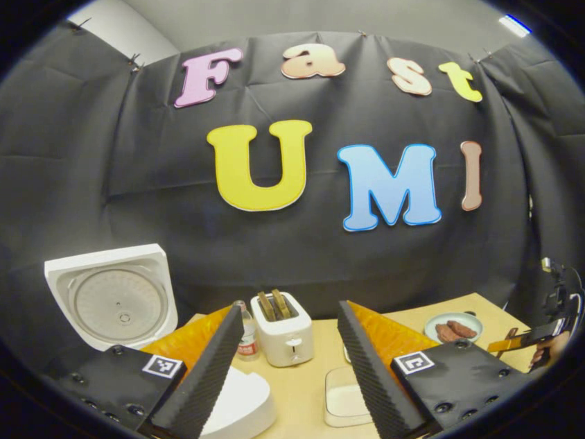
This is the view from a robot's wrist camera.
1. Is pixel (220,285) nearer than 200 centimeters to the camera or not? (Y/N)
Y.
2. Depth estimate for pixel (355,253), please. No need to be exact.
Approximately 74 centimeters.
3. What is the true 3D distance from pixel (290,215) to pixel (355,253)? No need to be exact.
~27 centimeters
